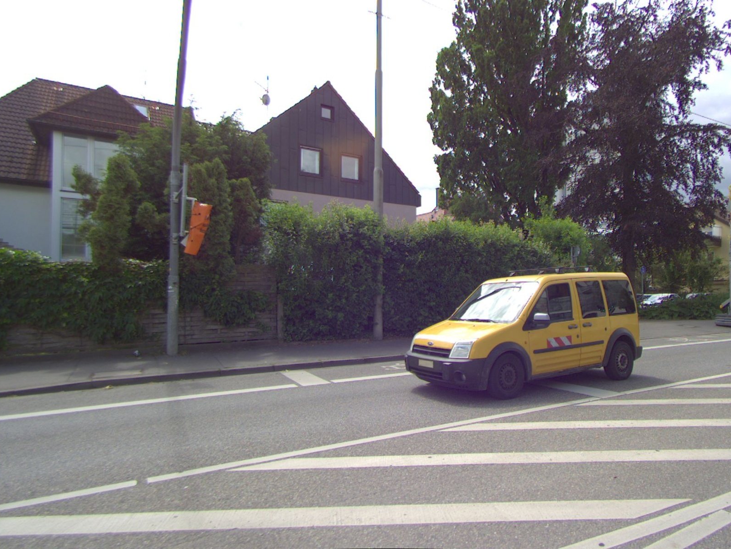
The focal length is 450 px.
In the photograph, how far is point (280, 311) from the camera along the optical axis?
11691 mm

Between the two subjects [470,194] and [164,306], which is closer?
[164,306]

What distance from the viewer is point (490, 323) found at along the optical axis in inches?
264

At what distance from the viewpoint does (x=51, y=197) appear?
17.7m

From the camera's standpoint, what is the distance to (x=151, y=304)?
10970mm

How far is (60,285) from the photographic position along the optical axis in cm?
962

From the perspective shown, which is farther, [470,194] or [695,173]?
[470,194]

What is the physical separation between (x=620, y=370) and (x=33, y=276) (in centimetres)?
1140

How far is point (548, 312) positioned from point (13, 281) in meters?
10.1

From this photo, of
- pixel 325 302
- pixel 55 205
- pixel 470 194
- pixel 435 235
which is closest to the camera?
pixel 325 302

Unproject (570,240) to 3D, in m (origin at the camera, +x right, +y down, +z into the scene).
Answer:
(7.90, -1.27, 16.90)

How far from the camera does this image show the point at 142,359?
29.5ft

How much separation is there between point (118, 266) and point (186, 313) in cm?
173

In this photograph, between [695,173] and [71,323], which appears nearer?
[71,323]

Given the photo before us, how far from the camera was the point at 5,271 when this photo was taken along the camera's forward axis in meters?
9.20

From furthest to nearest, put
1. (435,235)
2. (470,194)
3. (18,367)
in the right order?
(470,194) → (435,235) → (18,367)

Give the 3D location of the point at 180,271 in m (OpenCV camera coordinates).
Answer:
(-4.23, -0.06, 10.58)

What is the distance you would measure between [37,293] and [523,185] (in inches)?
1235

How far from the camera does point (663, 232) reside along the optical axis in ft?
77.0

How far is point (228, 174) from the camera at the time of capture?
13.6 meters

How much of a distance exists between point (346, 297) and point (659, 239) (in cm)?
1928

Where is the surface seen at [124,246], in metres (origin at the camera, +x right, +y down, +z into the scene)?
(-6.58, -0.72, 12.74)

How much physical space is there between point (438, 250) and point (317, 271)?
3722 millimetres
